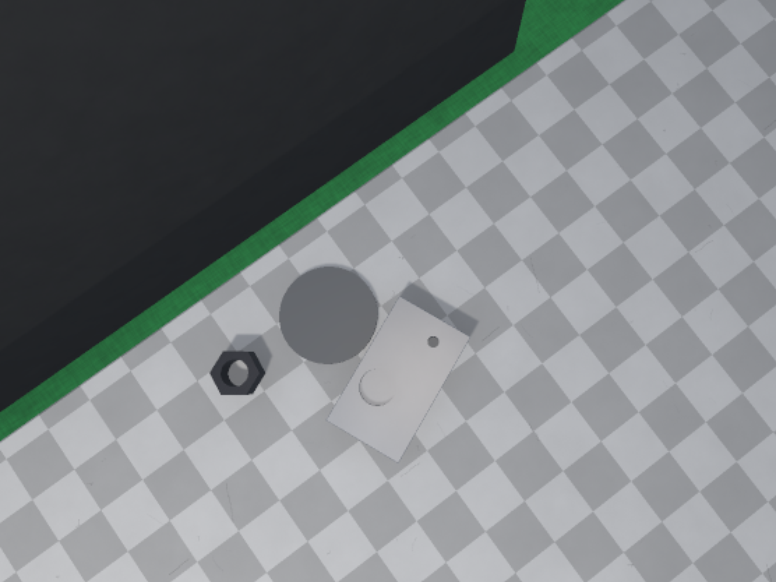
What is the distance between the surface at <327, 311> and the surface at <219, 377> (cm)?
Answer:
11.0
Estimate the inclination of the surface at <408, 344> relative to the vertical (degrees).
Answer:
90
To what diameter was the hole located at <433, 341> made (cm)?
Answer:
1.0
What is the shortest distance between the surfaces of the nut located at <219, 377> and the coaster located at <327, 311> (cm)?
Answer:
3.1
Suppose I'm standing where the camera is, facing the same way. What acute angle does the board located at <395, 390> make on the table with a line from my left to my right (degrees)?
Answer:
59
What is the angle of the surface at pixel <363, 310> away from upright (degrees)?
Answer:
90
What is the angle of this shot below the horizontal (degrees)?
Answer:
81
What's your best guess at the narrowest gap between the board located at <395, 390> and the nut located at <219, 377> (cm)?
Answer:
7.2
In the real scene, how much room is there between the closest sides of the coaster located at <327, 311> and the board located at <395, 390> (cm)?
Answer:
0.5
